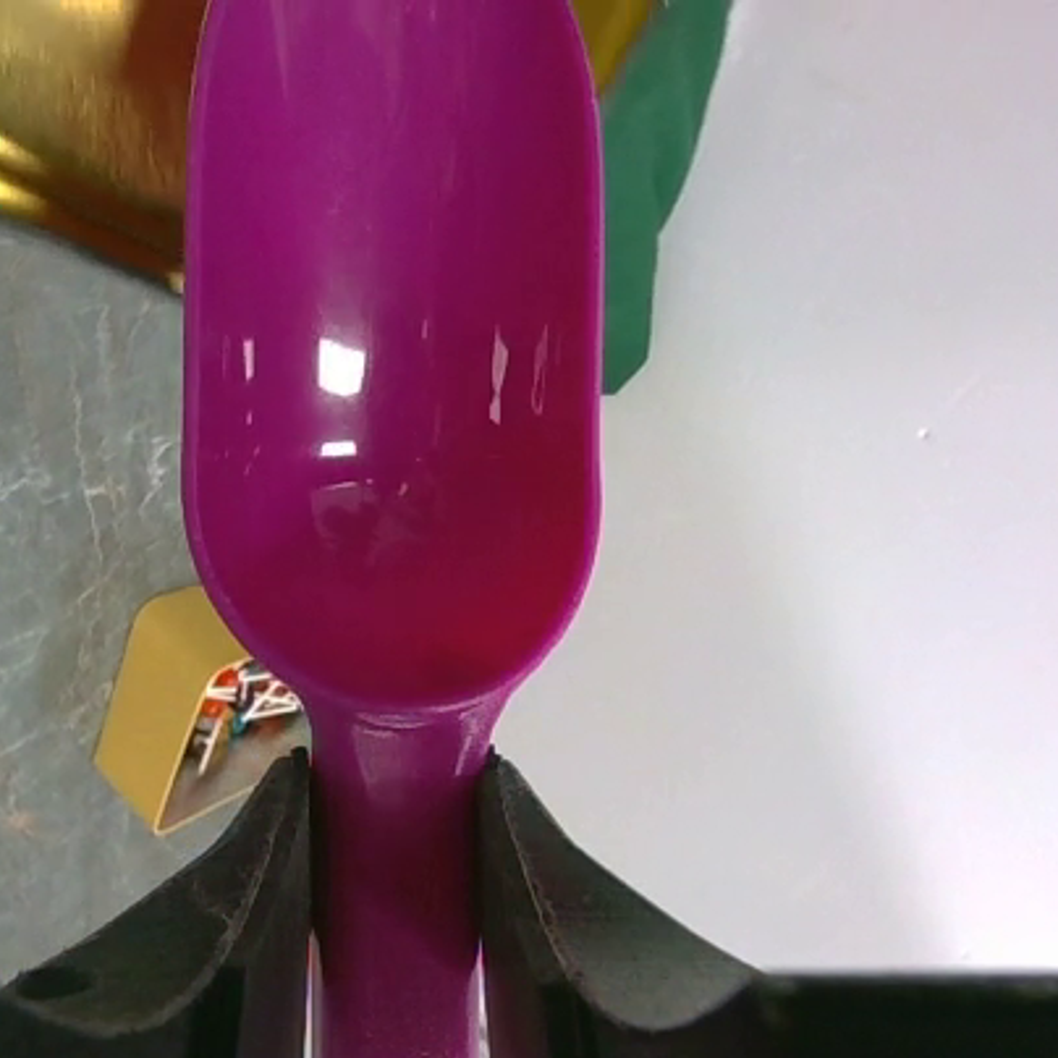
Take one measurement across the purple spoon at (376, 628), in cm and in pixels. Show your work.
Real size ≈ 4.0 cm
Opposite edges: (231, 628), (564, 628)
Size in the image = 564 − 231 = 333 px
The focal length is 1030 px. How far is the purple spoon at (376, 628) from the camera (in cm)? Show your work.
Depth = focal length × real size ÷ size in the image = 1030 × 4.0 ÷ 333 = 12.4 cm
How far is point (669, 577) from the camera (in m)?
0.63
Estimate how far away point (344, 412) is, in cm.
12.4
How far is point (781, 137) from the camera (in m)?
0.52
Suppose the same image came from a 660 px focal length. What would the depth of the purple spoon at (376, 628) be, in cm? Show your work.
Depth = focal length × real size ÷ size in the image = 660 × 4.0 ÷ 333 = 7.9 cm
